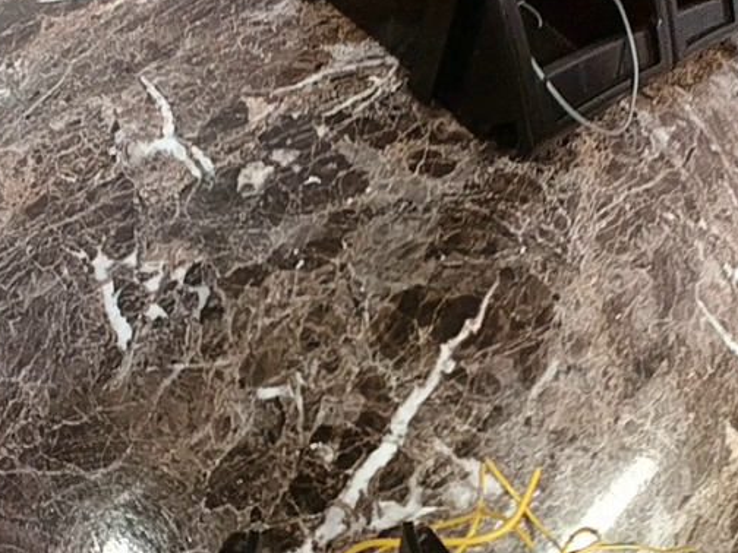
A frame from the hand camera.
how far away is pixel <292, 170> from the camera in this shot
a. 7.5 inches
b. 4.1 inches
a.
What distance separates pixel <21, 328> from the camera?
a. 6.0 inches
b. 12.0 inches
a.
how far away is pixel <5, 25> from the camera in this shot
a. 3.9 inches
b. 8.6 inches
b.
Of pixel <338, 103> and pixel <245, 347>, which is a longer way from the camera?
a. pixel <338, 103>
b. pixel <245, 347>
a.
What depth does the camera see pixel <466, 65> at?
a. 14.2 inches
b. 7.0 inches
b.
